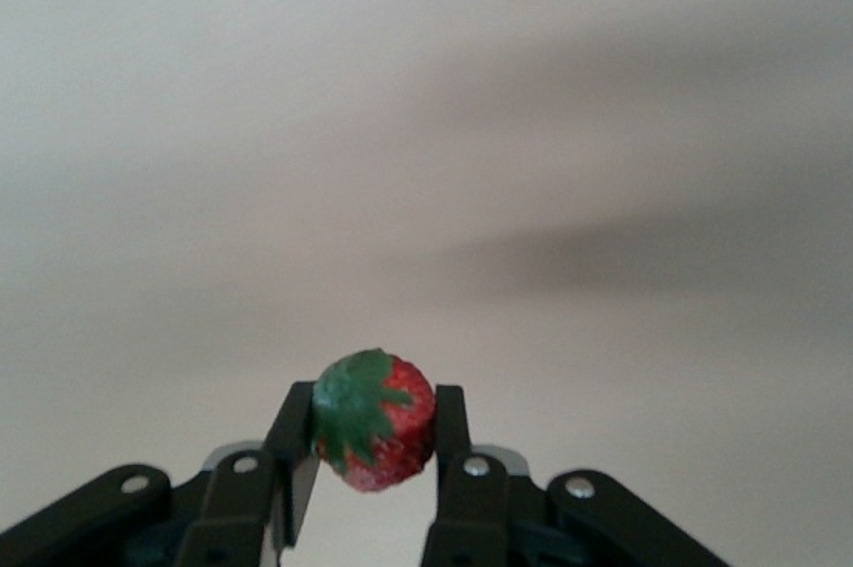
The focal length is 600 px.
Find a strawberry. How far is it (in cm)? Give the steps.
Location: (372, 398)
Edges: (373, 350), (373, 490)
Size in the image = 490 - 350 = 140 px
Real size ~ 3.2 cm
Distance from the camera = focal length * real size / size in the image = 600 * 3.2 / 140 = 13.7 cm
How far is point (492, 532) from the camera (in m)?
0.092
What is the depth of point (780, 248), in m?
0.252
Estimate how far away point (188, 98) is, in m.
0.264
